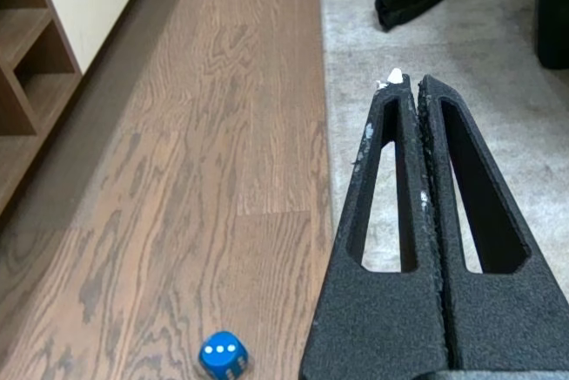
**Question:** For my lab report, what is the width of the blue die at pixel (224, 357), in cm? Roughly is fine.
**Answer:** approx. 7 centimetres

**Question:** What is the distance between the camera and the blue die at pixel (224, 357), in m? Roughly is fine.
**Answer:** approx. 0.72 metres

